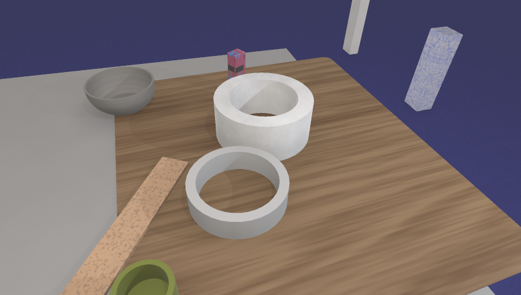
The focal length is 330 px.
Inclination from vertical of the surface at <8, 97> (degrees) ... 90
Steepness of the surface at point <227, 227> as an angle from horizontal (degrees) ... 90
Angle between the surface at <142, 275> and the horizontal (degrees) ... 89
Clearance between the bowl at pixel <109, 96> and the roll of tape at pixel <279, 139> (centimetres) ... 8.9
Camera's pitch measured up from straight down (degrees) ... 49
